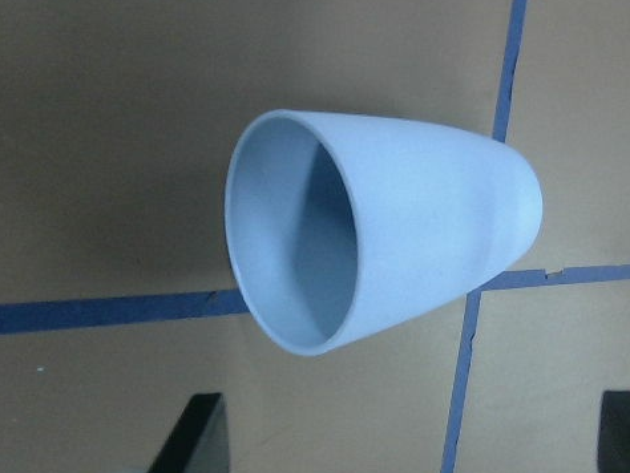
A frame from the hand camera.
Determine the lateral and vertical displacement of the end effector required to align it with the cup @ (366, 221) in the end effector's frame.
1.2 cm left, 4.4 cm up
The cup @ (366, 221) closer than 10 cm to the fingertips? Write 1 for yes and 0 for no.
1
